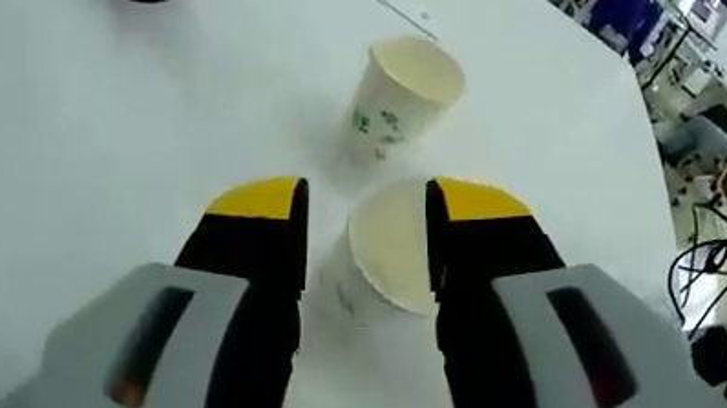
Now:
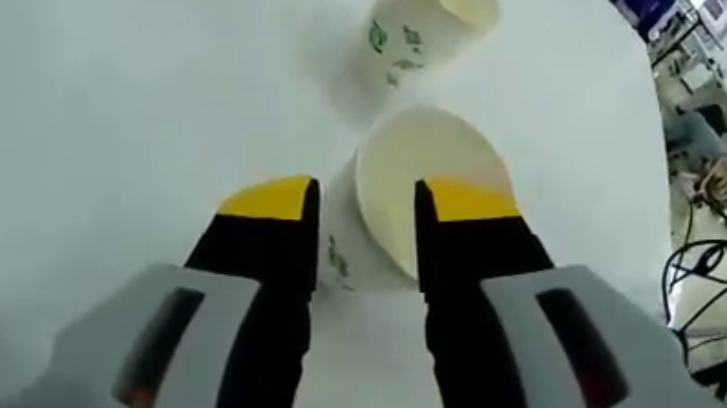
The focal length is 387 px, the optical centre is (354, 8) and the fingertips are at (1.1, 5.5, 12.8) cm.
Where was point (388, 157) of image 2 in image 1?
[379, 221]
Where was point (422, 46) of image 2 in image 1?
[400, 124]
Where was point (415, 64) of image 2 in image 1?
[397, 139]
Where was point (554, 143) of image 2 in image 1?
[541, 184]
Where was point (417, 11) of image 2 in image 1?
[391, 97]
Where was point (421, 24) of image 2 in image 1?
[395, 107]
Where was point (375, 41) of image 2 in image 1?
[360, 123]
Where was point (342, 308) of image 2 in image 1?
[352, 339]
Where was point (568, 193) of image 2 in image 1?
[566, 225]
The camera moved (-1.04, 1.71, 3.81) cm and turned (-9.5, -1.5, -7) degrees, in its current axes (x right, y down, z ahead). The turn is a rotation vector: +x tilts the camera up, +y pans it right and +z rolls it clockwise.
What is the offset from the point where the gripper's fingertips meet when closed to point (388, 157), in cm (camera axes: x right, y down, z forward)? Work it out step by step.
Same point in image 1: (379, 221)
Lens distortion: too large to triangulate
Depth: about 11.6 cm
Right of the camera: about 1.1 cm
Down from the camera: about 4.7 cm
From the fingertips = (right, down, depth) - fingertips = (1.1, 4.7, 11.6) - (1.1, 5.5, 12.8) = (0.0, -0.8, -1.2) cm
If I closed now, would that point be between the fingertips? yes
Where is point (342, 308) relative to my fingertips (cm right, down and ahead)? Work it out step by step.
Same point in image 1: (352, 339)
Lens distortion: too large to triangulate
Depth: about 14.1 cm
Right of the camera: about -0.6 cm
Down from the camera: about 14.0 cm
From the fingertips = (right, down, depth) - fingertips = (-0.6, 14.0, 14.1) - (1.1, 5.5, 12.8) = (-1.7, 8.5, 1.3) cm
If I closed now, would that point be between the fingertips? no
